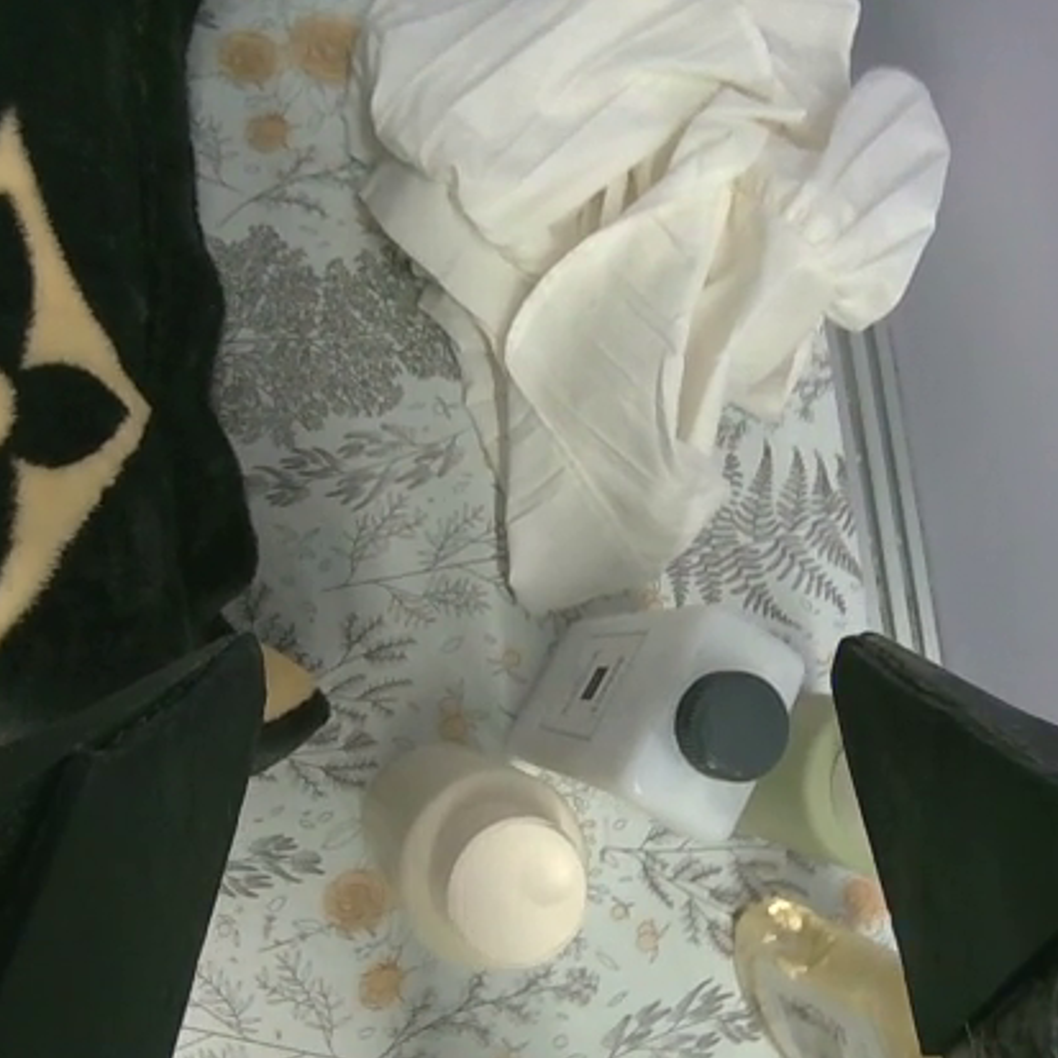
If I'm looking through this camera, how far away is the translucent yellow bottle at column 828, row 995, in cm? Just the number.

41.0

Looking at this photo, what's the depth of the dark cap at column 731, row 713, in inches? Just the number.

12.6

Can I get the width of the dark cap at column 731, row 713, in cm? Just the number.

3.6

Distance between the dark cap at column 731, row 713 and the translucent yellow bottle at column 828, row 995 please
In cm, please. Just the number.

17.1

